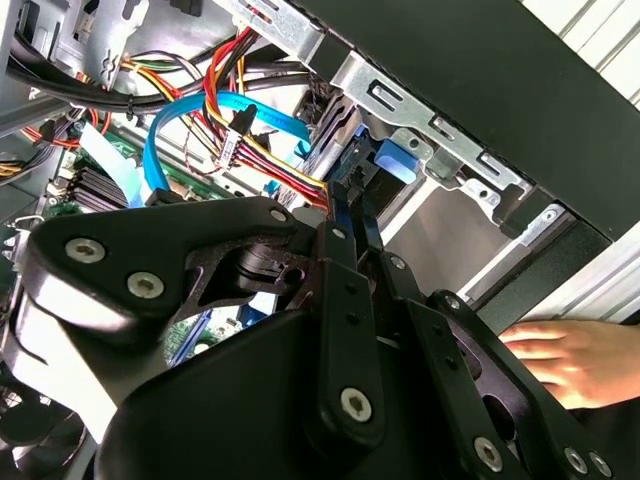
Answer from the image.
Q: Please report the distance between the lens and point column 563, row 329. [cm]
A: 38.5 centimetres
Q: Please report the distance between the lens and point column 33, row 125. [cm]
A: 25.1 centimetres
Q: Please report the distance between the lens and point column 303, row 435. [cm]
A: 6.4 centimetres
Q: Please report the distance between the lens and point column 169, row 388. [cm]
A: 6.1 centimetres
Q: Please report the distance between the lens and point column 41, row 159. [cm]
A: 29.6 centimetres
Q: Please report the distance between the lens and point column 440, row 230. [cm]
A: 25.5 centimetres
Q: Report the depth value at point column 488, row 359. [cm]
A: 10.3 centimetres
